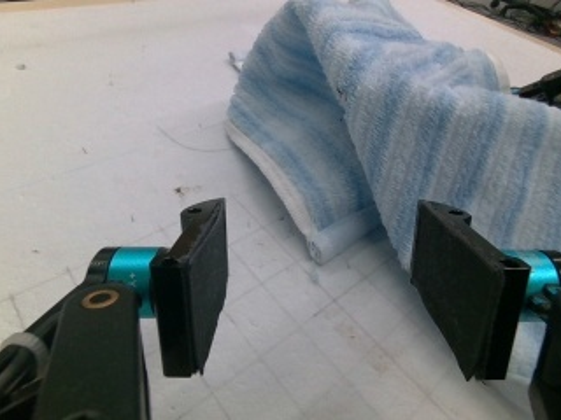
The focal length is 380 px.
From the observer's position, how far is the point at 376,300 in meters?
0.16

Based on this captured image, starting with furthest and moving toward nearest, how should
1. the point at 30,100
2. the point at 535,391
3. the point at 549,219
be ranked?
the point at 30,100
the point at 549,219
the point at 535,391

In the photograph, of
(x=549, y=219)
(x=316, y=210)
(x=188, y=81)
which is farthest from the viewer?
(x=188, y=81)

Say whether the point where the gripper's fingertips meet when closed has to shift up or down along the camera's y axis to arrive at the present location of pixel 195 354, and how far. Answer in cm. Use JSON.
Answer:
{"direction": "down", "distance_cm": 2.0}

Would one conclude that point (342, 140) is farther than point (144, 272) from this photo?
Yes

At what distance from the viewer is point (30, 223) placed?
162mm

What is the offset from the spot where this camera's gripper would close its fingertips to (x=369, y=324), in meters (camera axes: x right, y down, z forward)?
(0.025, 0.038, 0.038)

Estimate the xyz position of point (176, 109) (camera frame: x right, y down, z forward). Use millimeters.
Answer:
(-65, -63, 238)

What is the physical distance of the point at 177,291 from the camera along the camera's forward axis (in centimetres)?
7.1

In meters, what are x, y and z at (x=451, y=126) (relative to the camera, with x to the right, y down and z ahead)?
(0.066, -0.032, 0.145)

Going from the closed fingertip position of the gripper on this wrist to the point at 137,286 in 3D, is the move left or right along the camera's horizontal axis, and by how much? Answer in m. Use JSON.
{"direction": "left", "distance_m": 0.039}

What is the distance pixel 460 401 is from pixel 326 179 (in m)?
0.11

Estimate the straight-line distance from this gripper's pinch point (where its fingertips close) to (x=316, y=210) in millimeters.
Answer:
66

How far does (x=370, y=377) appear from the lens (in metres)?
0.14

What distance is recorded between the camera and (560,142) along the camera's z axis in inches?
5.36

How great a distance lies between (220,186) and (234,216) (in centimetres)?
2.2

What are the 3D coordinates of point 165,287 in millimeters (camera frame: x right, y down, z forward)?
(-21, 15, 71)

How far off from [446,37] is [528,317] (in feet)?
1.42

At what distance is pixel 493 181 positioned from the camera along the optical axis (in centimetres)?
14.3

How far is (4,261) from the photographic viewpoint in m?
0.15

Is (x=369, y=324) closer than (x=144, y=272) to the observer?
No

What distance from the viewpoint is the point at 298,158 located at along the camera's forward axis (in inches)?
7.67

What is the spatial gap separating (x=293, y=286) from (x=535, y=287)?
0.10 metres

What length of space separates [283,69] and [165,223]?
10.3 cm

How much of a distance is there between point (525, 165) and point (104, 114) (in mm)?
216

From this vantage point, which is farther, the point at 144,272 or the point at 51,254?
the point at 51,254

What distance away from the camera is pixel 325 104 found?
205 mm
